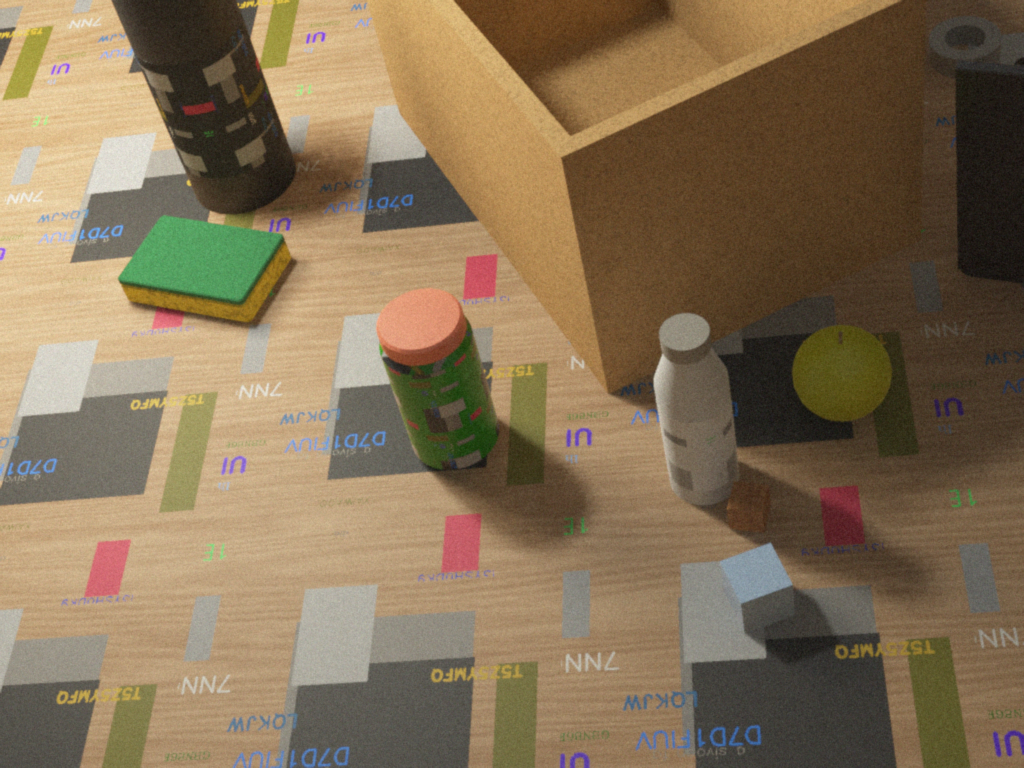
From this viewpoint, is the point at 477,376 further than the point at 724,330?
No

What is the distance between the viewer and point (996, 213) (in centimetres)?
106.5

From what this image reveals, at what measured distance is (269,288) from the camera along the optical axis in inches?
49.31

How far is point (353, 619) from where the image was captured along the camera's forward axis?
1040 millimetres

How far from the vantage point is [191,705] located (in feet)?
3.341

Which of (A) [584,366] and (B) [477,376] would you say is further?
(A) [584,366]

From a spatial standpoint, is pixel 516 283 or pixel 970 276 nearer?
pixel 970 276

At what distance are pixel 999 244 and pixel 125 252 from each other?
0.686 metres

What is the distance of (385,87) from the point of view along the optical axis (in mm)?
1402

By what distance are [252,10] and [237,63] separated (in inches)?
11.88

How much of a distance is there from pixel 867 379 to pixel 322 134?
55.8cm

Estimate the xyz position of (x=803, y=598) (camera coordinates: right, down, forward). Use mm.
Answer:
(180, 132, 991)

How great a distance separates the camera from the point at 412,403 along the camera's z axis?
3.454 feet

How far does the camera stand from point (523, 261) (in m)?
1.187

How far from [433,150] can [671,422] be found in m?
0.414

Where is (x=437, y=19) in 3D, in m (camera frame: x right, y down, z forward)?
(-0.051, -0.248, 1.096)

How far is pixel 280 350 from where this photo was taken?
1.212 meters
